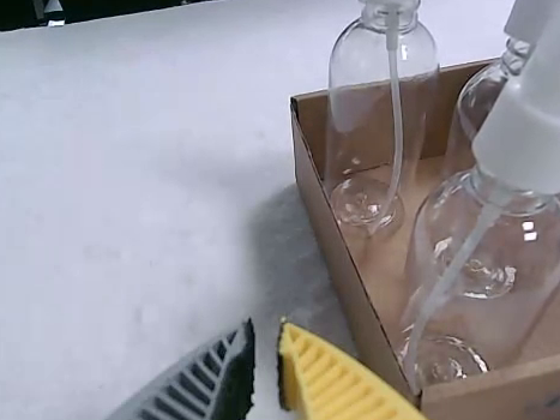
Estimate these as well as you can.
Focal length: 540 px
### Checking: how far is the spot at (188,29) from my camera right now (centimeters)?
Roughly 43.1cm from the viewpoint.

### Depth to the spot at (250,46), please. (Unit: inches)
Looks like 16.1in.

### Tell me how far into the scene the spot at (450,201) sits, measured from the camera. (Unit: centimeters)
It's about 15.8cm away.

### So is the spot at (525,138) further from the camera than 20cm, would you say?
No

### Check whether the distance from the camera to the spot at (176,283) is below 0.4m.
Yes

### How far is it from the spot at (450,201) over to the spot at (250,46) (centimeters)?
Roughly 28.8cm.

